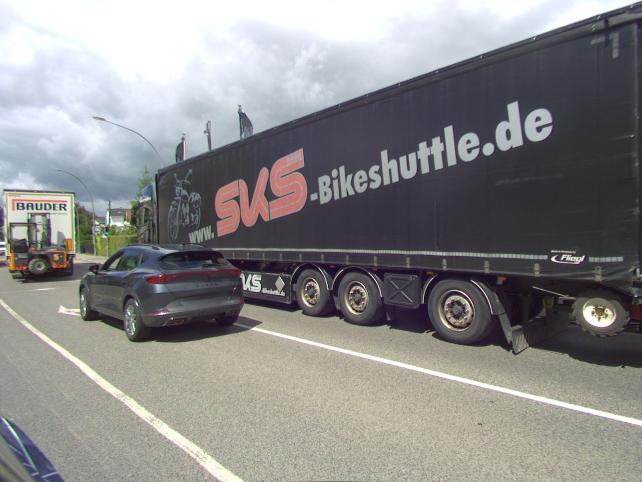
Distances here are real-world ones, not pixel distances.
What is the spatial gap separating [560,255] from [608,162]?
1115mm

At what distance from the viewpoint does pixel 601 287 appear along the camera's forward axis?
174 inches

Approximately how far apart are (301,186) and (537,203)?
464 centimetres

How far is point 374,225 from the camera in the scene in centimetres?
686

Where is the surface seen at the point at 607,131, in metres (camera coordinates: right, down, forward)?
(3.19, -1.18, 4.35)

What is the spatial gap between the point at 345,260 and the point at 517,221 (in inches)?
123

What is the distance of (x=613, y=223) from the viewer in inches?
168

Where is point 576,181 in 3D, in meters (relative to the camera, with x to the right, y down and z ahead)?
(2.98, -0.67, 4.55)

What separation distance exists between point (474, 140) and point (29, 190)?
19.2 m

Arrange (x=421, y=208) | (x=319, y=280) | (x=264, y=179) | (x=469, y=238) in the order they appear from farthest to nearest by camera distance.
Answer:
(x=264, y=179) → (x=319, y=280) → (x=421, y=208) → (x=469, y=238)

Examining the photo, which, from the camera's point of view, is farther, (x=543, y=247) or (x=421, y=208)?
(x=421, y=208)

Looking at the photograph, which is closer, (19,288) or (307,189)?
(307,189)

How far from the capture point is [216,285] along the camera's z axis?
19.6 ft

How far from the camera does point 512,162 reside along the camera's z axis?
5029 millimetres

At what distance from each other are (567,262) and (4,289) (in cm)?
1806

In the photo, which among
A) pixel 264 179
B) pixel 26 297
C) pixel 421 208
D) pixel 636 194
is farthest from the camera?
pixel 26 297

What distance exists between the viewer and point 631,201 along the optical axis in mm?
4218

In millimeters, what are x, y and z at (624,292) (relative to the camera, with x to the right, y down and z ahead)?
(3400, 555, 4362)

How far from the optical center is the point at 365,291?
23.0 feet

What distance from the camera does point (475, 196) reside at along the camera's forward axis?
5.41m

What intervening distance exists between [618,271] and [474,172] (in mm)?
2071

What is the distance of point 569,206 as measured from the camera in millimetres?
4591
